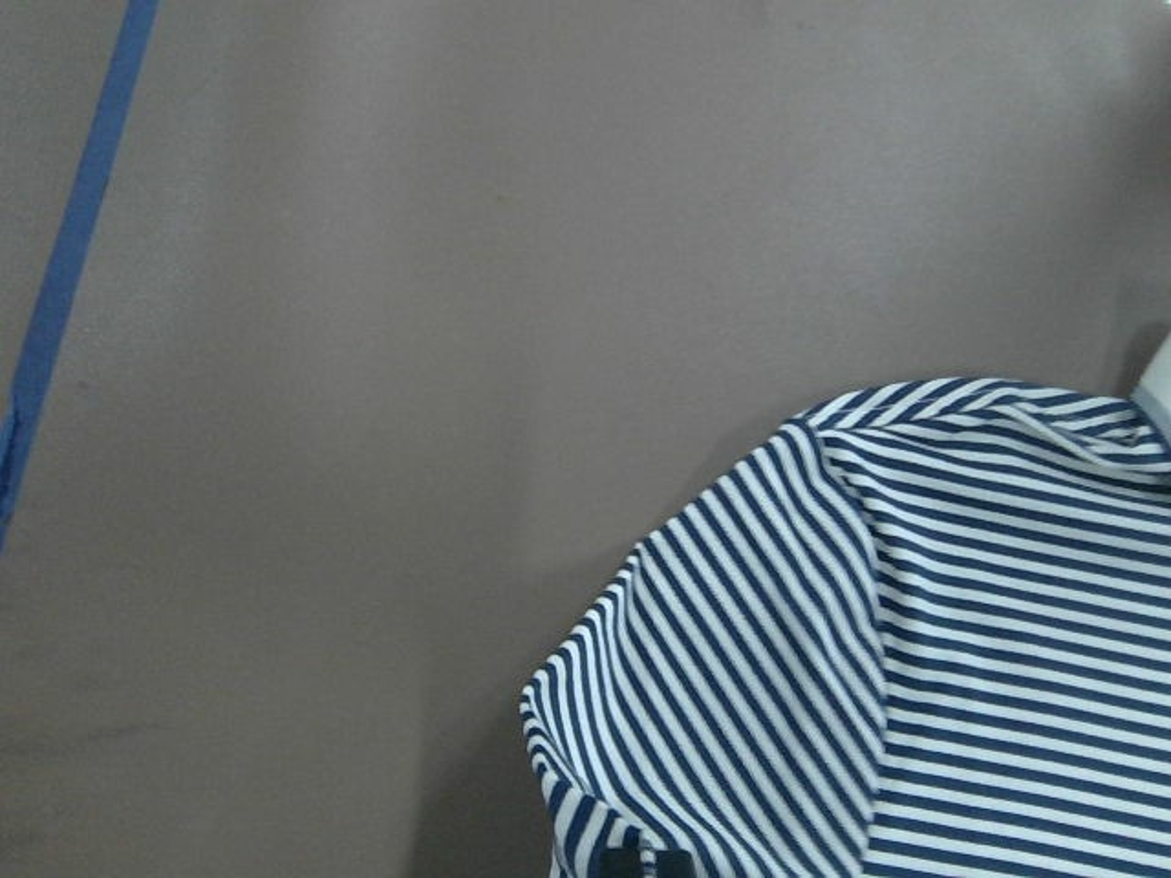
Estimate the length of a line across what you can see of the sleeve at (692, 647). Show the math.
Actual span ~ 8.9 cm
Opposite edges: (560, 647), (879, 647)
Apparent span = 879 - 560 = 319 px
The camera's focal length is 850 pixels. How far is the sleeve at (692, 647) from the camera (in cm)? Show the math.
Depth = focal length * actual span / apparent span = 850 * 8.9 / 319 = 23.7 cm
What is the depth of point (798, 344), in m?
0.267
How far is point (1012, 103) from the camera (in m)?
0.297
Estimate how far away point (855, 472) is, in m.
0.247
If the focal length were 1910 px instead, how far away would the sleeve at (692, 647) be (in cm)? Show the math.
Depth = focal length * actual span / apparent span = 1910 * 8.9 / 319 = 53.3 cm
